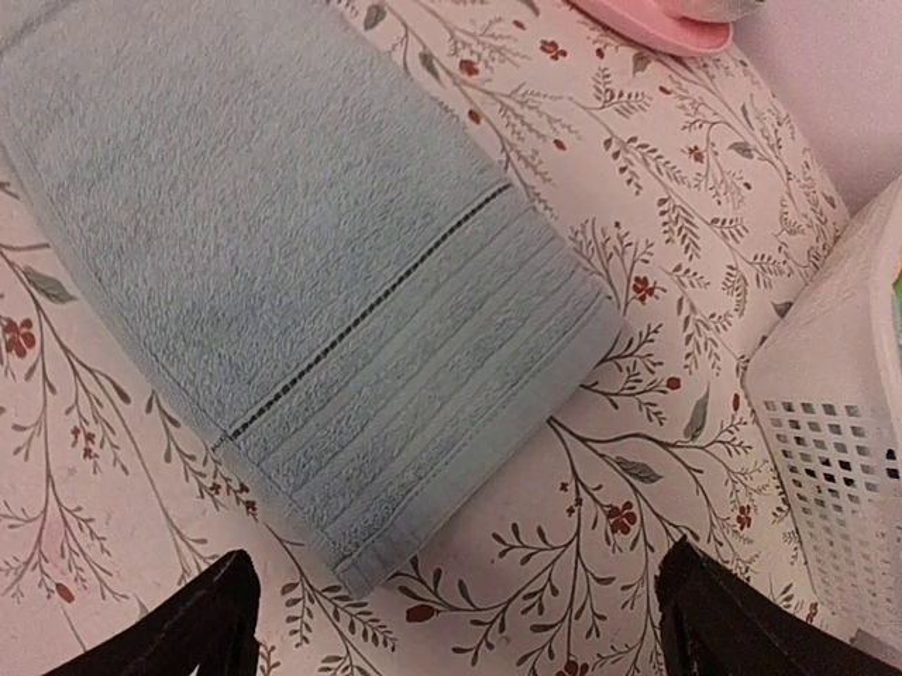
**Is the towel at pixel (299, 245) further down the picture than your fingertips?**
No.

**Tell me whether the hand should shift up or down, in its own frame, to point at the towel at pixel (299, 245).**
It's up.

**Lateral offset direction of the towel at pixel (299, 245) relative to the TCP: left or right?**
Left, that's it.

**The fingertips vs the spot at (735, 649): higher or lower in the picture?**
The fingertips are higher in the picture.

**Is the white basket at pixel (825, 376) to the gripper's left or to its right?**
That's right.

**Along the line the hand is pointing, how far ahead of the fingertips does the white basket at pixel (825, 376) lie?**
7.7 cm in the pointing direction.

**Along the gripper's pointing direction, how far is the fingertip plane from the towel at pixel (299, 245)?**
Estimated 10.1 cm.

